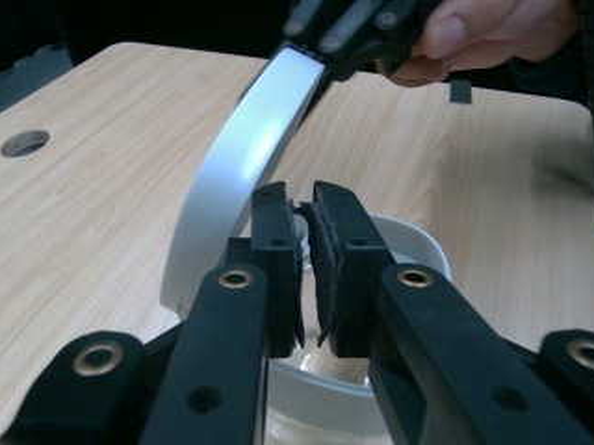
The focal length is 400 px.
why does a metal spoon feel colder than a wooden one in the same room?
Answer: Metal conducts heat away from your skin faster than wood does.
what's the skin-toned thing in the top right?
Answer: a person's hand
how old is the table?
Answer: Can't tell the table's age from a photo.
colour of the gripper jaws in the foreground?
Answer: black
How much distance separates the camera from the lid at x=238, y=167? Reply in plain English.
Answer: 10.9 centimeters from the camera.
